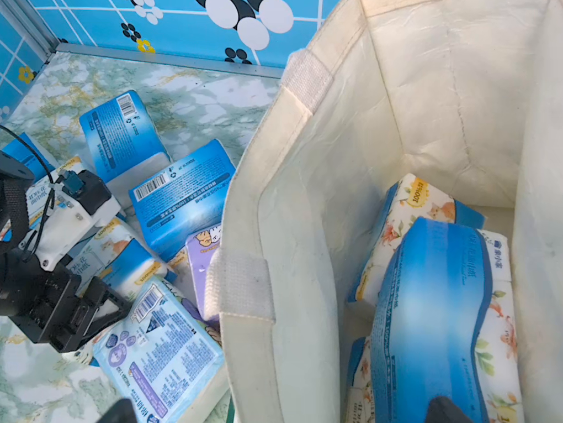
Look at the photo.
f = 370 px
Question: Toward which side of the photo does the blue pack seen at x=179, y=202 have to be moved to sit in line with the gripper?
Answer: right

Question: Which way along the left-right axis of the frame is the hand from the bag seen at x=488, y=72?
Answer: left

Question: The blue pack is the target. Does the bag seen at x=488, y=72 need to go farther from the camera or closer to it to reach it? Answer with one word.
Answer: farther

Question: Toward the bag seen at x=488, y=72 in the image: is the blue pack moved up or down?
Answer: up

